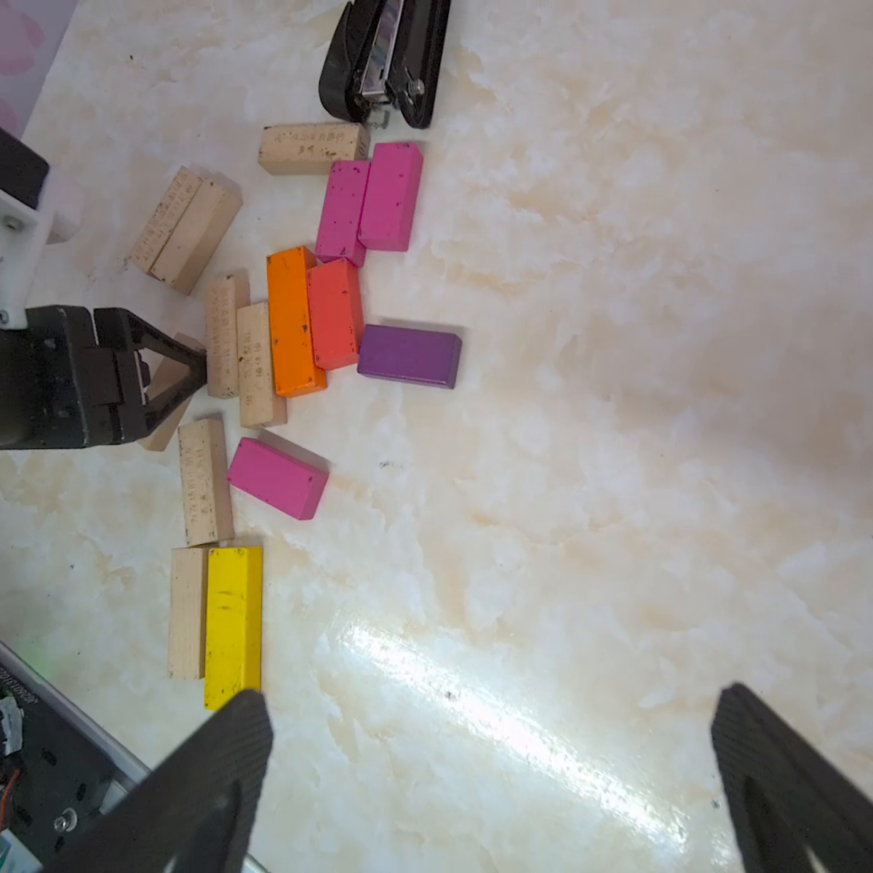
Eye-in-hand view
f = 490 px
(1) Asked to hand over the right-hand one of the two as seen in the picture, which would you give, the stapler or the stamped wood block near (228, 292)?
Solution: the stapler
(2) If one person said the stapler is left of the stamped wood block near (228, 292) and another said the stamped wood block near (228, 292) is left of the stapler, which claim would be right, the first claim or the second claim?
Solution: the second claim
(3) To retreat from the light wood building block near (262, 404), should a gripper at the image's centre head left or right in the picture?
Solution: right
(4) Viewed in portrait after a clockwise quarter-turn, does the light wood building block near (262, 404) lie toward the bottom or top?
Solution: top
